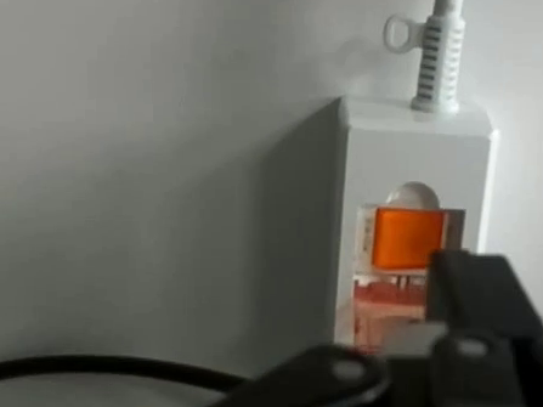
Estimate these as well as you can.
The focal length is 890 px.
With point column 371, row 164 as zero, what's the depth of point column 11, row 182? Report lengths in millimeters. The depth of point column 11, row 182 exceeds that of point column 371, row 164 by 57 millimetres.
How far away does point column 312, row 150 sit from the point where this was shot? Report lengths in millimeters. Point column 312, row 150 lies at roughly 314 millimetres from the camera.
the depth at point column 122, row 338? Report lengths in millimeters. The distance between the lens and point column 122, row 338 is 346 millimetres.
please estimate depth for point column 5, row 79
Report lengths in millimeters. The camera sees point column 5, row 79 at a depth of 316 millimetres.
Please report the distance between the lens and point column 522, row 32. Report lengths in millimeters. The estimated depth of point column 522, row 32 from the camera is 293 millimetres.
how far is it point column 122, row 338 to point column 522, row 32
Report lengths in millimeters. The straight-line distance between point column 122, row 338 and point column 522, row 32 is 186 millimetres.
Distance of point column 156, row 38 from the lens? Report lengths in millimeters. The range from the camera to point column 156, row 38 is 307 millimetres.
